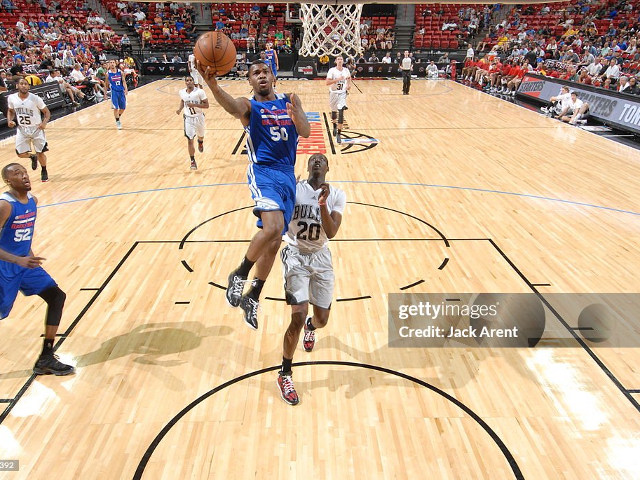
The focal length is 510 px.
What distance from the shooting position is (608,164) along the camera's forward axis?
1091 centimetres

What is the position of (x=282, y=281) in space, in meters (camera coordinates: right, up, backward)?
(-0.45, -0.50, -6.10)

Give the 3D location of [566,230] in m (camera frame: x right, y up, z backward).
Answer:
(3.63, 0.13, -7.50)

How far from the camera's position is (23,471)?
3.39m

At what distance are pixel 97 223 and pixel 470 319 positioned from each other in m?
5.63

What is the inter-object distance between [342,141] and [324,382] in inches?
372

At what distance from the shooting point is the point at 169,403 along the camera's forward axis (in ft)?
13.3

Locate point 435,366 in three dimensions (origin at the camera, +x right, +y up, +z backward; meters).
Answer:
(1.03, -1.12, -4.53)

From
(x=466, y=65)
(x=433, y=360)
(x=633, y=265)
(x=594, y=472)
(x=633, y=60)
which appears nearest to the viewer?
(x=594, y=472)

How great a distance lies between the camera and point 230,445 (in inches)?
143

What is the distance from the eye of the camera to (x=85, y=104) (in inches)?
717

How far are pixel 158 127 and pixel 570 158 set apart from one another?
1085cm

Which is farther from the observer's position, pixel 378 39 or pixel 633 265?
pixel 378 39

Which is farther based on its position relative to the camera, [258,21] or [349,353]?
[258,21]

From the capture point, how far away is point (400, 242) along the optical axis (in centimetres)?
705

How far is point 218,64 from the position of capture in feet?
13.3

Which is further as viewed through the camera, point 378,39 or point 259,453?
point 378,39

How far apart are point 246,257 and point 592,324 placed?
11.8 feet

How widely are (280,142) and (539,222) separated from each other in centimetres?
512

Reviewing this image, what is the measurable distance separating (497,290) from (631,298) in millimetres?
1450

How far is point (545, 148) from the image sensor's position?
12.4 meters

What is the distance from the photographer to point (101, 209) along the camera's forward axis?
27.2 ft

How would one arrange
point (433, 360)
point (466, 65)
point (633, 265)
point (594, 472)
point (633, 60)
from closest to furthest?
point (594, 472) → point (433, 360) → point (633, 265) → point (633, 60) → point (466, 65)
